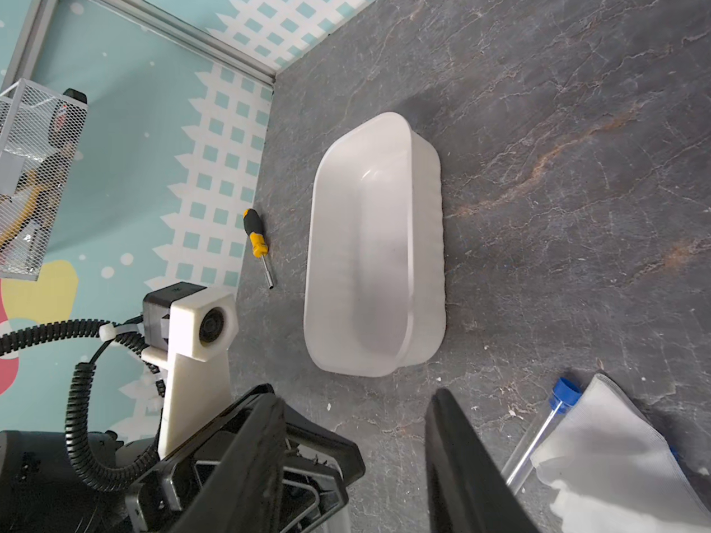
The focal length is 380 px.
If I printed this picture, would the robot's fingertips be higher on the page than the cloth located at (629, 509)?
Yes.
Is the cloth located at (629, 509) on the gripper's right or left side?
Right.
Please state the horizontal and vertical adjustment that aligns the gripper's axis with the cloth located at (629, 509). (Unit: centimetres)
Right: 17.1 cm; down: 16.9 cm.
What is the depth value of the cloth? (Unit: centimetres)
23.1 cm.
